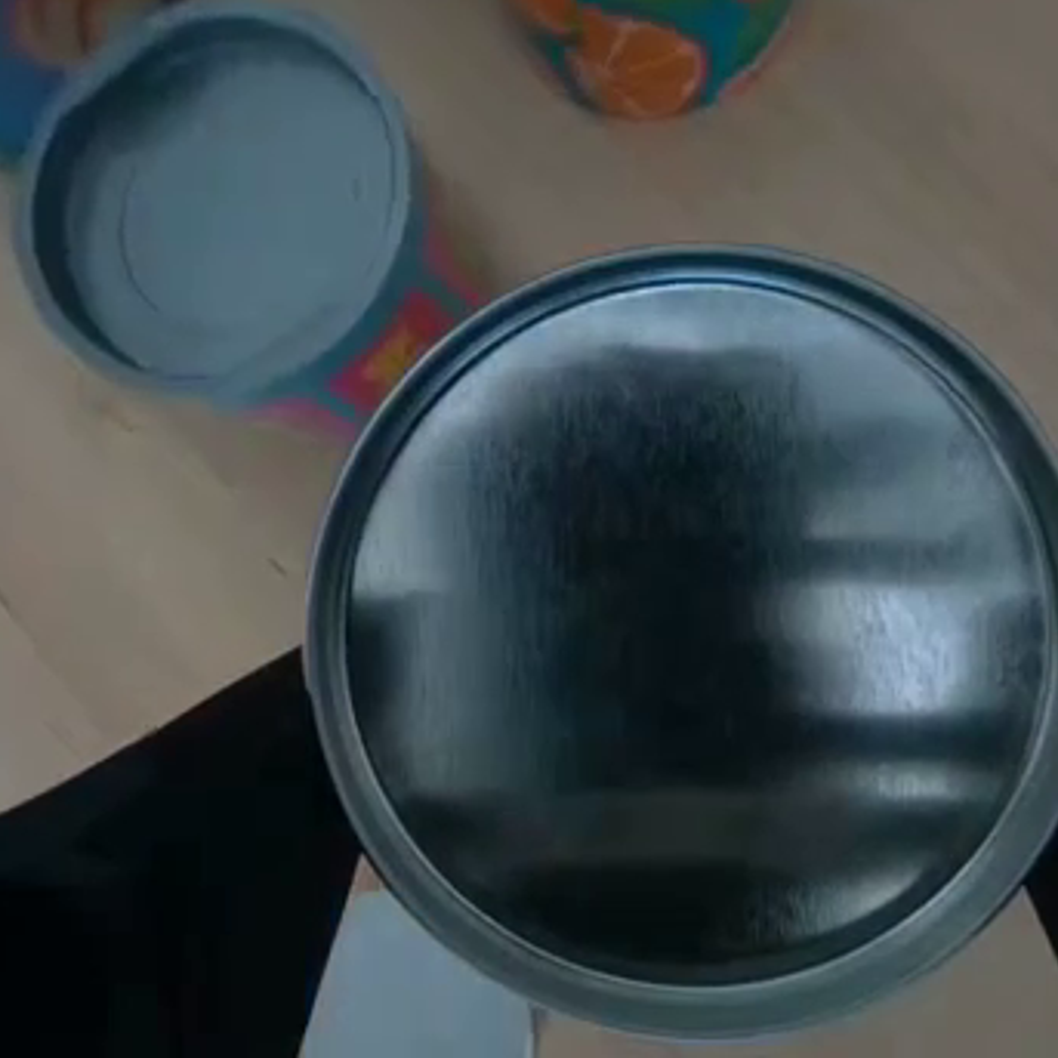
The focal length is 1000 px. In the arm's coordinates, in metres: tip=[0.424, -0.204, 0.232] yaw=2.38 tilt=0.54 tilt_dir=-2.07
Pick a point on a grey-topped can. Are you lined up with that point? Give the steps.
Grey-topped can: pixel (707, 599)
Spot straight below the gripper: (701, 686)
Error right in the image ≈ 0.003 m
Error up in the image ≈ 0.007 m
Image right, in the arm's axes = (cos(yaw), sin(yaw)) = (cos(2.38), sin(2.38)) = (-0.724, 0.690)
Image up, in the arm's axes = (-sin(yaw), cos(yaw)) = (-0.690, -0.724)
Move = error right × image right + error up × image up = 0.003 × (-0.724, 0.690) + 0.007 × (-0.690, -0.724) = (-0.007, -0.003) m
Target = tip + move = (0.424, -0.204) + (-0.007, -0.003) = (0.417, -0.207) m
Length of the move = √((-0.007)² + (-0.003)²) = 0.008 m
Lined up (within 0.02 m)? 0.008 < 0.02, so yes
